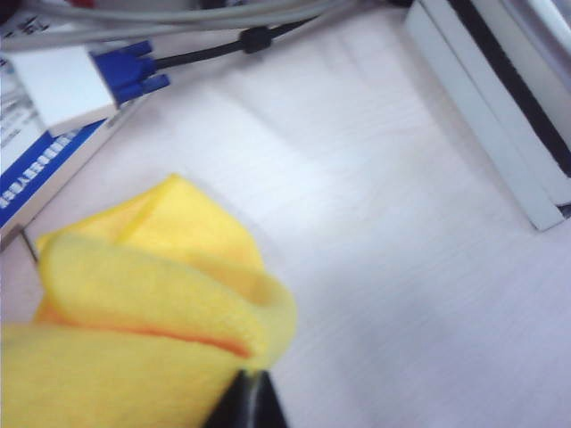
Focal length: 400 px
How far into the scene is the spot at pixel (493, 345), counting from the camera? 29.2 cm.
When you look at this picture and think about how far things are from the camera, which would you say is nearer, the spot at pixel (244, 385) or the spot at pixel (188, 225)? The spot at pixel (244, 385).
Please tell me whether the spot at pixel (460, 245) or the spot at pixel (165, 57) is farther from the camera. That would be the spot at pixel (460, 245).
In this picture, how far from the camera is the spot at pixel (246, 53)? 29.6 cm.
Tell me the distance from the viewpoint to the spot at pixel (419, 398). Somewhere near 27.0 cm.
